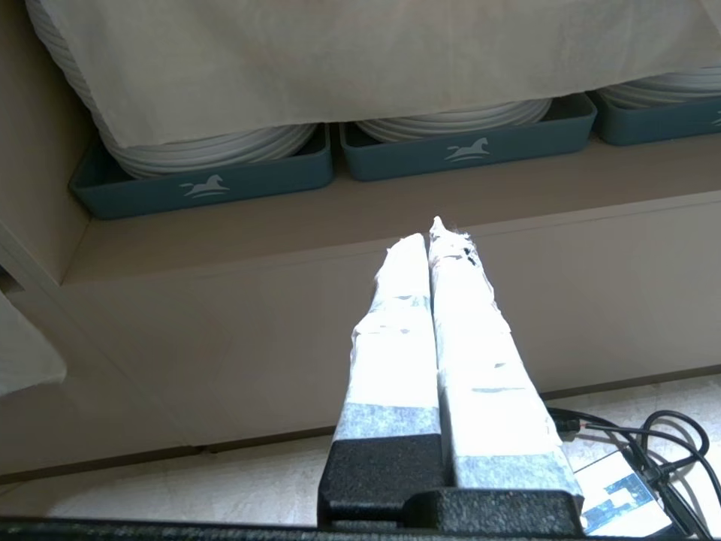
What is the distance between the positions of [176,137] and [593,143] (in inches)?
16.61

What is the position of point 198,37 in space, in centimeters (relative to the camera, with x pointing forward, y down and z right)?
(37.2, -17.5, -12.1)

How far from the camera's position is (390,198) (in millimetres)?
485

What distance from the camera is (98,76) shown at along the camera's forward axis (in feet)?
1.311

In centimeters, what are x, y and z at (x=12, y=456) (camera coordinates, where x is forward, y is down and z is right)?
(70.2, 26.0, -48.5)

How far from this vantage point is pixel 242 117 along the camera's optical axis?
0.451 m

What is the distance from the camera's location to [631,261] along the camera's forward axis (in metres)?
0.482

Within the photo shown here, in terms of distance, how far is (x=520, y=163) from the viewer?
49.9 cm

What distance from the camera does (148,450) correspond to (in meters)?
0.718

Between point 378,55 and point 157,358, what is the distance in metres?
0.386

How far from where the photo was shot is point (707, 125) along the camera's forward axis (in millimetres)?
485

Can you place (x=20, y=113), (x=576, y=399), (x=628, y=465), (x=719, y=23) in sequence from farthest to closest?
(x=576, y=399)
(x=628, y=465)
(x=20, y=113)
(x=719, y=23)

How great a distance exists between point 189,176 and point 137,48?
141 millimetres

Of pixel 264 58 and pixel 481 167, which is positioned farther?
pixel 481 167

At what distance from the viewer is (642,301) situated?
0.536 metres

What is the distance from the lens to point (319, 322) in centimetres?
51.6

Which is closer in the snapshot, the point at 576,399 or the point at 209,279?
the point at 209,279

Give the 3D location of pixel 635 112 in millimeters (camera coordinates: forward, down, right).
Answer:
(473, -159, 277)

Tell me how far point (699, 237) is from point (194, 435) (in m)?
0.664

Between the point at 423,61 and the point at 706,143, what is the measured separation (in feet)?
1.020

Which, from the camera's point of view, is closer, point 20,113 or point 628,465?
point 20,113

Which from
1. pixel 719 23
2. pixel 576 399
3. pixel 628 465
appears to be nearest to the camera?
pixel 719 23

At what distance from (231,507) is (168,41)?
1.972 feet
